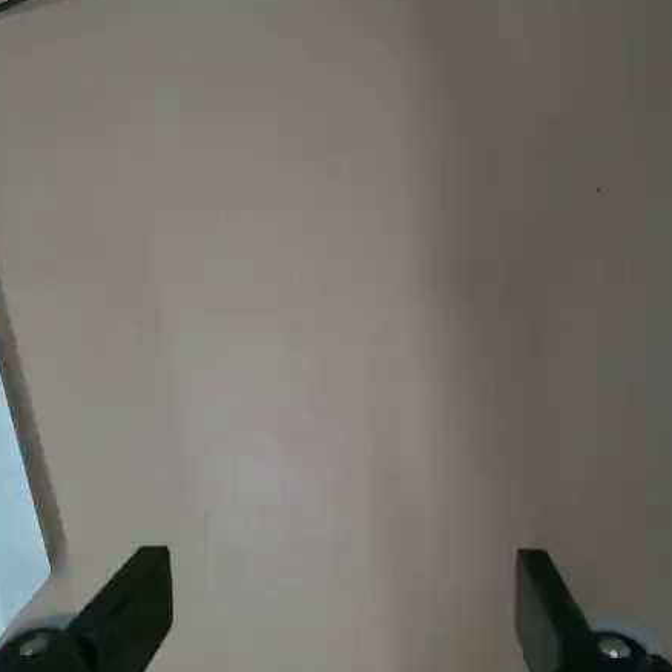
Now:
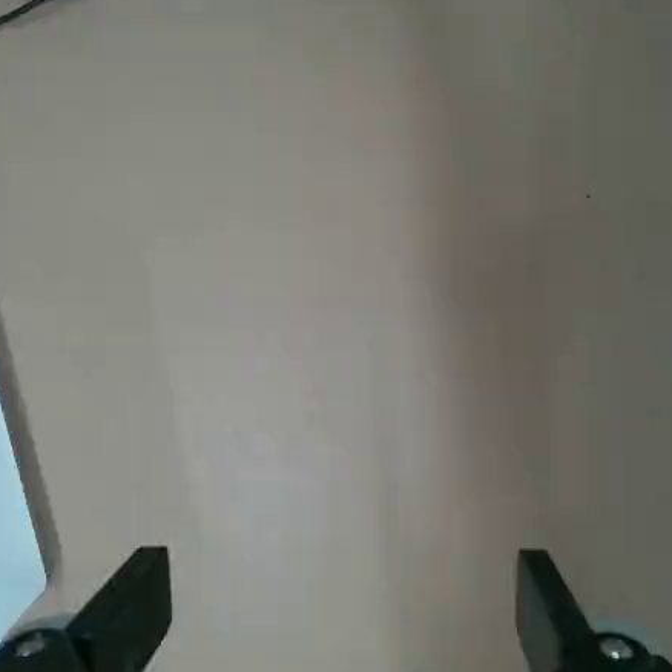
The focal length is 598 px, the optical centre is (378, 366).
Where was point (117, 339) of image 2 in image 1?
[122, 329]
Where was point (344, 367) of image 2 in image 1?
[349, 360]
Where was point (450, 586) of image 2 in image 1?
[452, 580]
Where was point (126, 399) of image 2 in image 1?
[130, 389]
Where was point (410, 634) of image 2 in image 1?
[412, 627]
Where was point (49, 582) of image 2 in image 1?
[53, 569]
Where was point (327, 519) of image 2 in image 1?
[330, 512]
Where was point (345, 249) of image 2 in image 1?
[352, 241]
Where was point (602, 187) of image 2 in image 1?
[612, 182]
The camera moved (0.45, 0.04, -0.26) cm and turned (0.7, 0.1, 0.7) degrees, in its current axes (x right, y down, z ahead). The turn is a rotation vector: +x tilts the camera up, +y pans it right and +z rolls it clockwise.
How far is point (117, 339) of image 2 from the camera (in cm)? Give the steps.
Same point in image 1: (122, 329)
Lens distortion: small
Corrected for the turn = (122, 329) rotated by (-0.7, -0.1, -0.7) degrees = (121, 339)
Shift in x = 121 - 117 = 4 px, too small to triangulate
Estimated depth ≈ 57.8 cm
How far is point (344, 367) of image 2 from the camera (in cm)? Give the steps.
Same point in image 1: (349, 360)
Lens distortion: small
Corrected for the turn = (349, 360) rotated by (-0.7, -0.1, -0.7) degrees = (348, 368)
Shift in x = 348 - 344 = 4 px, too small to triangulate
Estimated depth ≈ 58.3 cm
